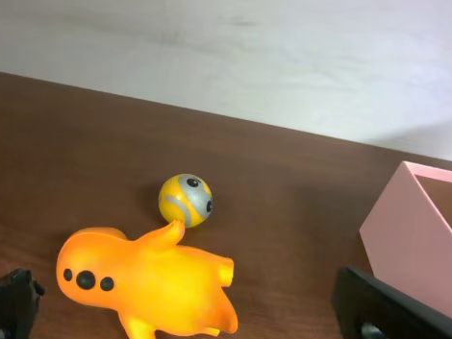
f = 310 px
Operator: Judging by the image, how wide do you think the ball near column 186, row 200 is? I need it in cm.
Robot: 5.4 cm
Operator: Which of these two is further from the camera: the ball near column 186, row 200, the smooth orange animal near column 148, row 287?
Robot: The ball
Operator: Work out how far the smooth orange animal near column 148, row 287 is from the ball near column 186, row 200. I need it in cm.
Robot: 11.0 cm
